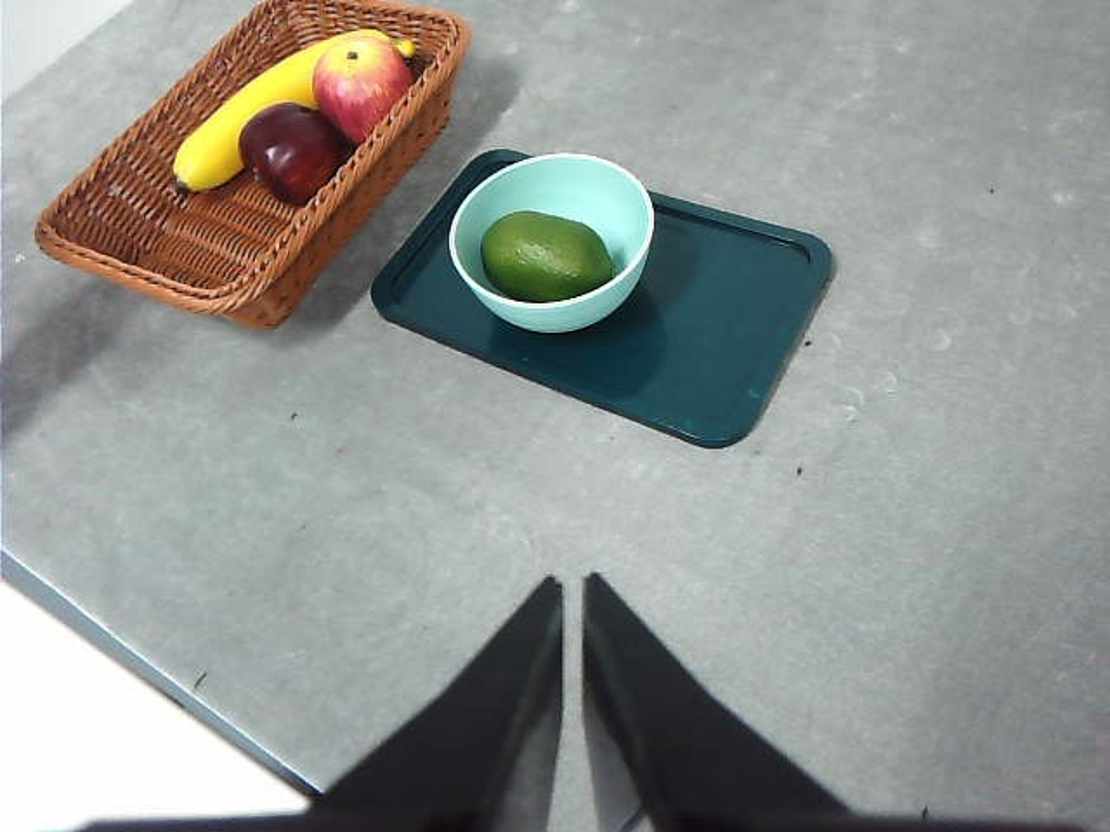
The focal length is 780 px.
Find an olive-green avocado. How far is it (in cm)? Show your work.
Position in the image: (547, 255)
Edge pixels: (483, 257), (609, 257)
Apparent size = 609 - 483 = 126 px
Real size ≈ 7.5 cm
Depth = focal length × real size / apparent size = 780 × 7.5 / 126 = 46.4 cm
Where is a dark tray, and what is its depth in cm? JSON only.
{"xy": [727, 330], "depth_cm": 46.3}
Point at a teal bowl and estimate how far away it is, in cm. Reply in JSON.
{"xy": [550, 182], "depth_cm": 48.6}
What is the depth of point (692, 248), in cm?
50.0
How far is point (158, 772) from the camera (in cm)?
38.0
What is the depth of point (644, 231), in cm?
45.0
